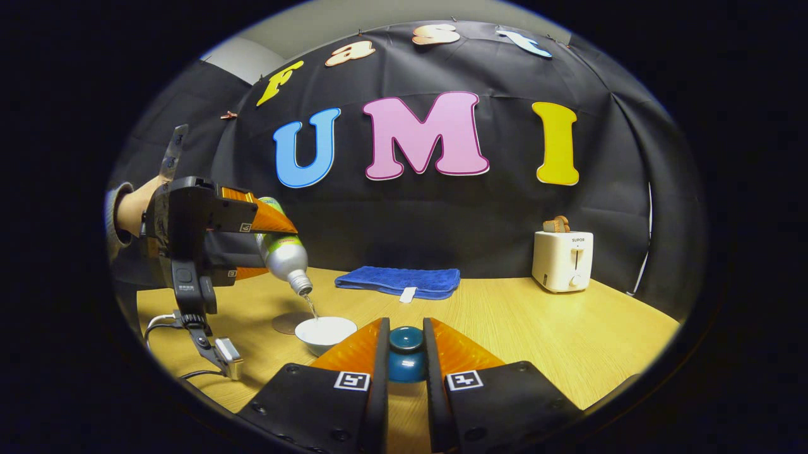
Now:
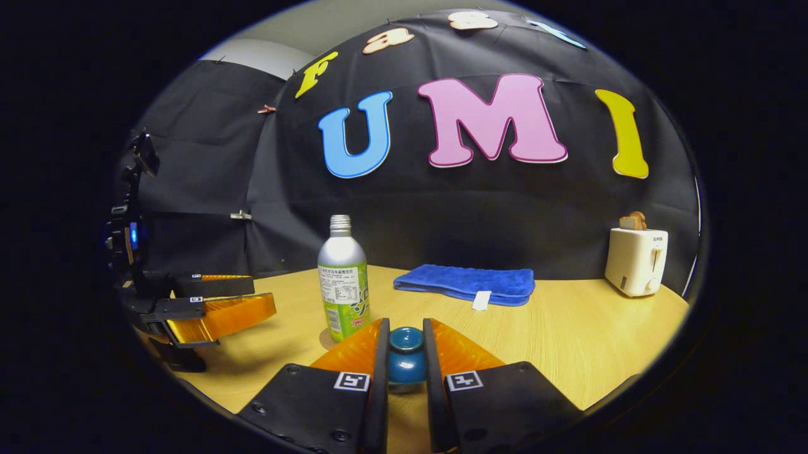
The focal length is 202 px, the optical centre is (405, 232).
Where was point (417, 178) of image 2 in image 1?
[355, 189]
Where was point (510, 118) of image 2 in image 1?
[439, 136]
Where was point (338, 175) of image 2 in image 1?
[287, 185]
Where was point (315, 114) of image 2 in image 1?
[271, 125]
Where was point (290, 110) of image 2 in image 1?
[250, 117]
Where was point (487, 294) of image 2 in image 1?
[413, 289]
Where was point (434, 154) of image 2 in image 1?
[370, 169]
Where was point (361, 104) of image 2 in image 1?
[312, 119]
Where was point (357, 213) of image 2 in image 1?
[302, 220]
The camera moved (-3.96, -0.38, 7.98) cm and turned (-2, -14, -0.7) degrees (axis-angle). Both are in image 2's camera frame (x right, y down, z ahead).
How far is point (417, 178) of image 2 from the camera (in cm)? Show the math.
Same point in image 1: (355, 189)
Lens distortion: too large to triangulate
Estimated depth ≈ 56.8 cm
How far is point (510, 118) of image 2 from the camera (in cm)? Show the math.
Same point in image 1: (439, 136)
Lens distortion: too large to triangulate
Estimated depth ≈ 38.0 cm
